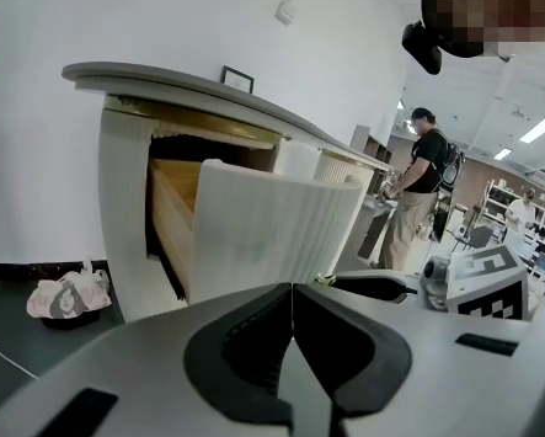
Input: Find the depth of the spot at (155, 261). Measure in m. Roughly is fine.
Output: 0.32 m
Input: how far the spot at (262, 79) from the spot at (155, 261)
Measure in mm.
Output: 843 mm
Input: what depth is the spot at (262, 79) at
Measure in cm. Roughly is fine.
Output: 72 cm
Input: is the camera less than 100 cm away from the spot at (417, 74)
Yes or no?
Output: No
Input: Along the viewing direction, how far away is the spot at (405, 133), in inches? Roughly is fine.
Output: 177 in
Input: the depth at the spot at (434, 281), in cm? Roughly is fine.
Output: 14 cm
